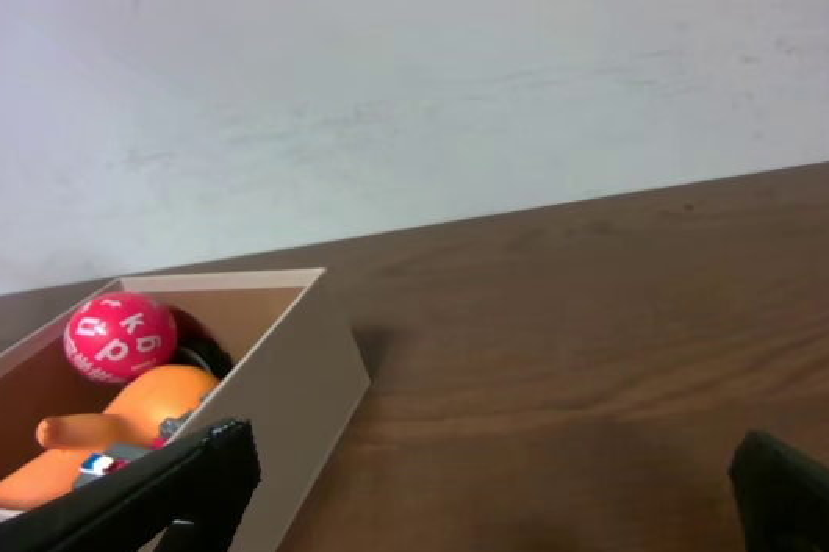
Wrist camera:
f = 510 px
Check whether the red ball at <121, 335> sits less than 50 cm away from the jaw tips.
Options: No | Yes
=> Yes
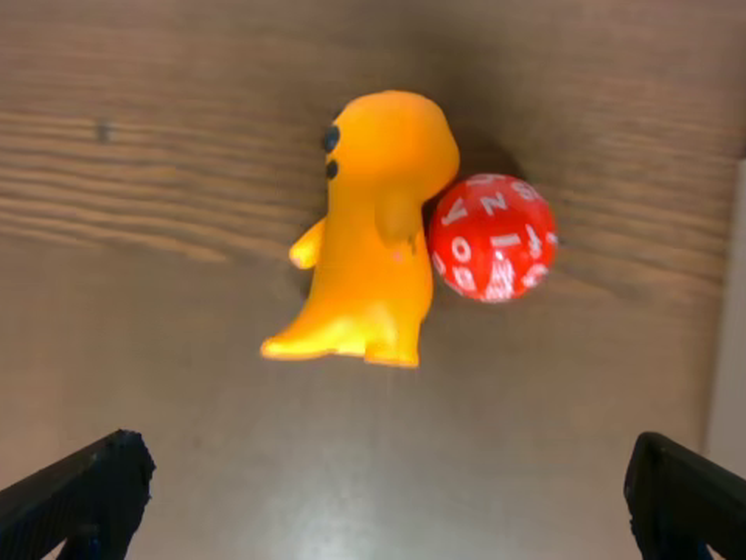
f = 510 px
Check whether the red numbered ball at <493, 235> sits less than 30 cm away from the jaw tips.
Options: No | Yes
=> Yes
